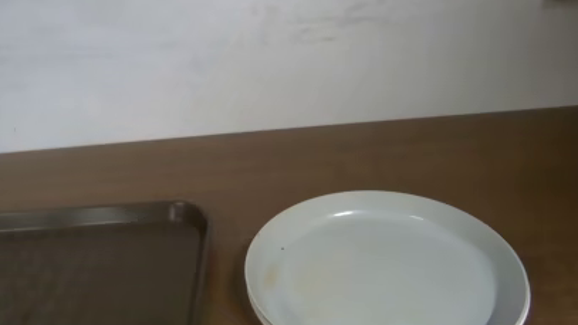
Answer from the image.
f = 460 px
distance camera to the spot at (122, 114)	59.8 centimeters
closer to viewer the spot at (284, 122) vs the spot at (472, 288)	the spot at (472, 288)
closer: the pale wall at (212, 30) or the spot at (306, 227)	the spot at (306, 227)
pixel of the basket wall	no basket wall visible
